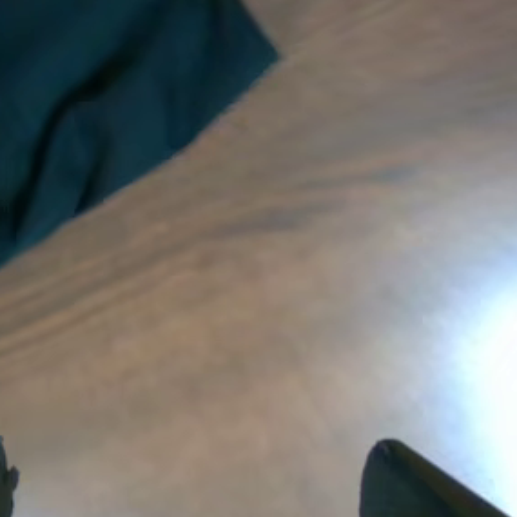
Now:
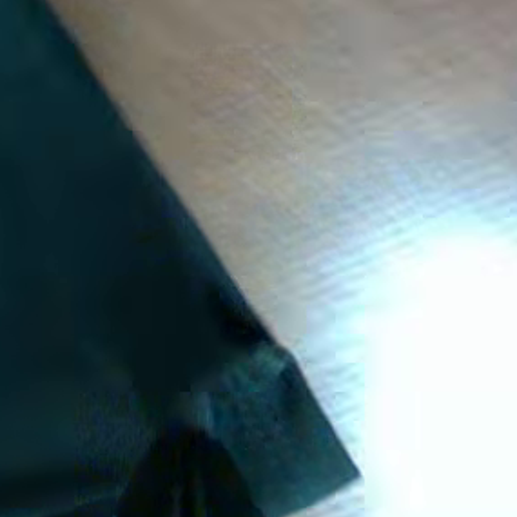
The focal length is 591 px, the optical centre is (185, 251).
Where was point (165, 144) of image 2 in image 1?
out of view
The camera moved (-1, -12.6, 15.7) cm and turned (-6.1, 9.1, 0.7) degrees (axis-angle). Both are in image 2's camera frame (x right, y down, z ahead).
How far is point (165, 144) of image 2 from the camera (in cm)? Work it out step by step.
In image 1: out of view, so can't triangulate
Depth ~ 8.7 cm
